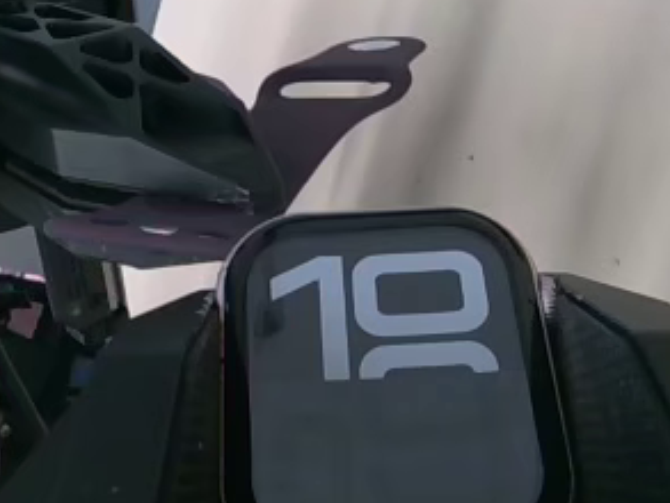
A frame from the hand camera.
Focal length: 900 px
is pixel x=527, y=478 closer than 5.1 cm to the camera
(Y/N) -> N.
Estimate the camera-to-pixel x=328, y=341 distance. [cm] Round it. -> About 9 cm.
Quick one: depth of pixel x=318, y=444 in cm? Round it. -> About 9 cm.
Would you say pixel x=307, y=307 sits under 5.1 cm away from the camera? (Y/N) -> N.
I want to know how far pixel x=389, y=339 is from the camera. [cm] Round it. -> About 9 cm.
